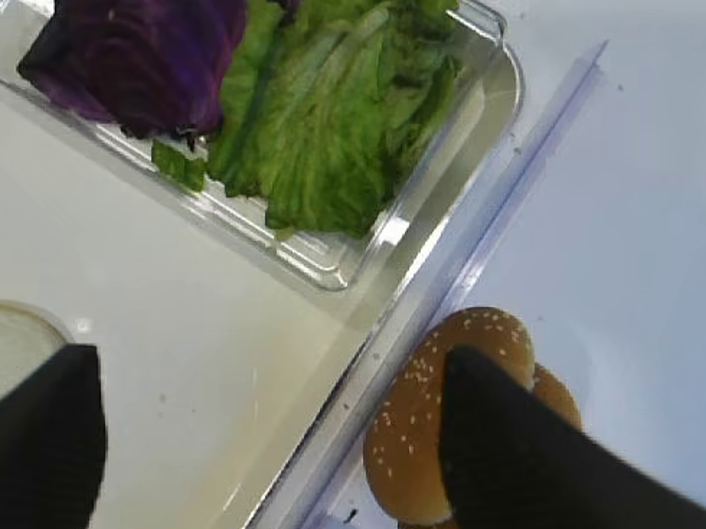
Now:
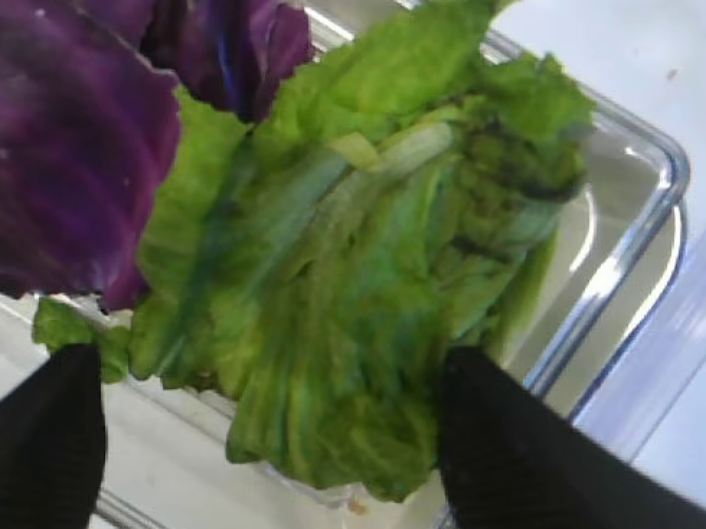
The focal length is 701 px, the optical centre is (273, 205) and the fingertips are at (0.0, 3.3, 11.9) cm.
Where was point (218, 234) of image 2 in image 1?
[263, 89]
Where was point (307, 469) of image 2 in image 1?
[314, 217]
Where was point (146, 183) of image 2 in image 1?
[225, 54]
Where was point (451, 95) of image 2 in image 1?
out of view
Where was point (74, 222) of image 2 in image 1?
[185, 75]
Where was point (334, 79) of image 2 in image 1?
out of view
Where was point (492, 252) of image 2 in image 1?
[412, 82]
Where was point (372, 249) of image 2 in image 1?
[350, 82]
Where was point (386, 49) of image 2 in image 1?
out of view
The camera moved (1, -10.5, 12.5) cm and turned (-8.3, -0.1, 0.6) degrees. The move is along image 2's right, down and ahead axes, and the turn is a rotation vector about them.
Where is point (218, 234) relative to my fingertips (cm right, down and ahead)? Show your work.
In image 1: (263, 89)
Lens distortion: small
Corrected for the turn = (263, 89) rotated by (8.3, 0.1, -0.6) degrees = (262, -19)
Disparity in y = -19 − 234 = -253 px
Pixels from centre = -19 − 205 = -224 px
Depth = (focal length × move down − pixels from centre × move ahead) / disparity = (701 × (-10.5) − (-224) × 12.5) / (-253) = (-7360.5 − (-2800)) / (-253) = -4560.5 / (-253) = 18.0 cm
Right of the camera = (x − centre x) × depth / focal length = (218 − 273) × 18.0 / 701 = -1.4 cm
Down from the camera = (y − centre y) × depth / focal length = (234 − 205) × 18.0 / 701 = 0.7 cm
From the fingertips = (right, down, depth) − fingertips = (-1.4, 0.7, 18.0) − (0.0, 3.3, 11.9) = (-1.4, -2.6, 6.1) cm
Between the fingers? no
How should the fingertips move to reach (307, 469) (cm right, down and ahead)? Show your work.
In image 1: (314, 217)
Lens distortion: small
Corrected for the turn = (314, 217) rotated by (8.3, 0.1, -0.6) degrees = (315, 115)
Disparity in y = 115 − 469 = -354 px
Pixels from centre = 115 − 205 = -90 px
Depth = (focal length × move down − pixels from centre × move ahead) / disparity = (701 × (-10.5) − (-90) × 12.5) / (-354) = (-7360.5 − (-1125)) / (-354) = -6235.5 / (-354) = 17.6 cm
Right of the camera = (x − centre x) × depth / focal length = (307 − 273) × 17.6 / 701 = 0.9 cm
Down from the camera = (y − centre y) × depth / focal length = (469 − 205) × 17.6 / 701 = 6.6 cm
From the fingertips = (right, down, depth) − fingertips = (0.9, 6.6, 17.6) − (0.0, 3.3, 11.9) = (0.9, 3.3, 5.7) cm
Between the fingers? no
